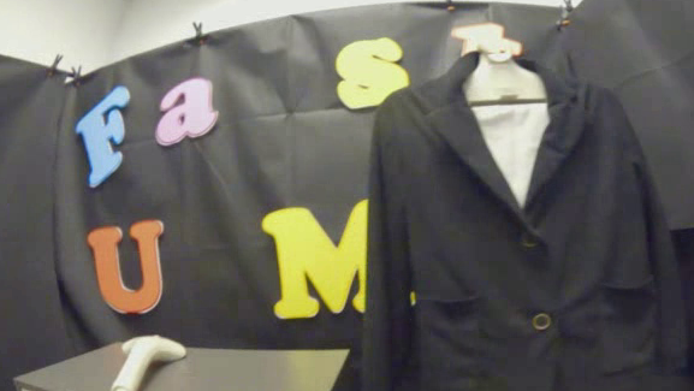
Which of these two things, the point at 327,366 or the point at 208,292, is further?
the point at 208,292

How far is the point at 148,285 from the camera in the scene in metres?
0.991

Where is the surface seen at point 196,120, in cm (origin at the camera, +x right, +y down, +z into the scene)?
(-43.3, -25.9, 104.6)

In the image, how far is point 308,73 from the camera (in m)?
1.031

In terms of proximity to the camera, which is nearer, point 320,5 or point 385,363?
point 385,363

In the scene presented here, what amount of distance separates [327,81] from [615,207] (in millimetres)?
801

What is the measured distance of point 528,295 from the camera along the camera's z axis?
1.494ft

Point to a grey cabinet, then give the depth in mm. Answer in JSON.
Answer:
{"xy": [229, 390], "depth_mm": 438}

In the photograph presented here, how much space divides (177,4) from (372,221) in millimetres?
1696

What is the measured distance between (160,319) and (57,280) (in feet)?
1.443

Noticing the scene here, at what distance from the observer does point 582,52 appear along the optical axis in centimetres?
86.5

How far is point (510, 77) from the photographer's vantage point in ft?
1.901

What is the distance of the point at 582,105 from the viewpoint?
0.522 metres

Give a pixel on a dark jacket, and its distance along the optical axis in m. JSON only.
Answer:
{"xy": [523, 264], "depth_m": 0.471}

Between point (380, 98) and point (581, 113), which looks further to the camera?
point (380, 98)

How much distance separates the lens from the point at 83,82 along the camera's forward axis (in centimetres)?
116.3

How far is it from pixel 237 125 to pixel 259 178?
192 mm

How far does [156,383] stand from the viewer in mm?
440

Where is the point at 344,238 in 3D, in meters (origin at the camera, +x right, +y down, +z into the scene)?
(-0.006, 0.120, 0.944)
